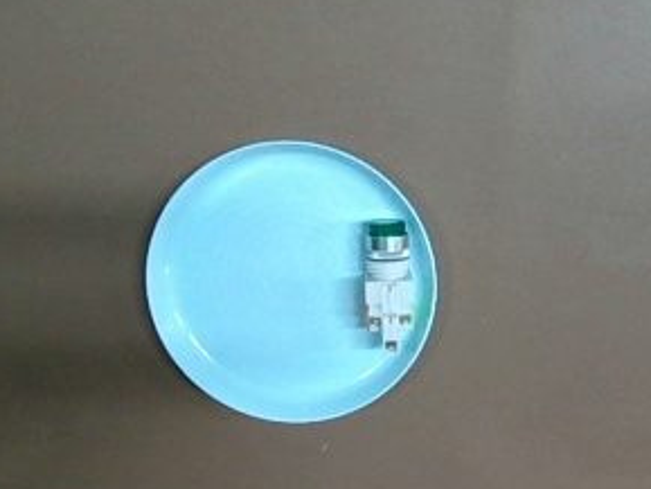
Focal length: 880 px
How far does the light blue plate seen at <255, 249> lie from the point of view of this shot? Looks like 56.5 centimeters.
Can I get the width of the light blue plate seen at <255, 249>? Around 18.5 centimeters, I'd say.
